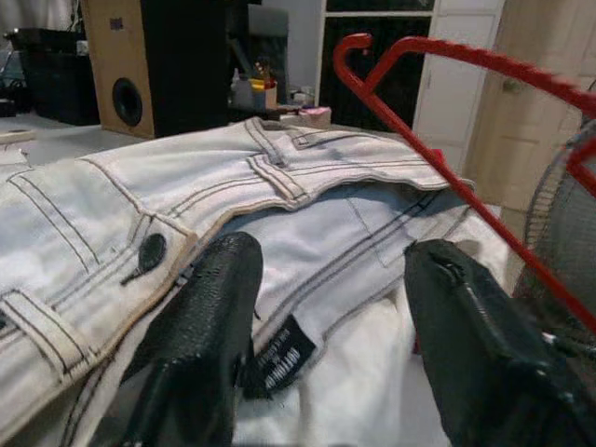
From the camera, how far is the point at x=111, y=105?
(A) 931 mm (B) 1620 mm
A
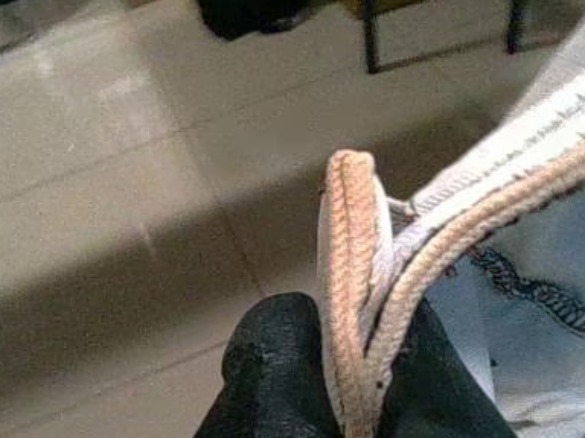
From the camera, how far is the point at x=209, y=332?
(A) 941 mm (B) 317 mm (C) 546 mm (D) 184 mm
A
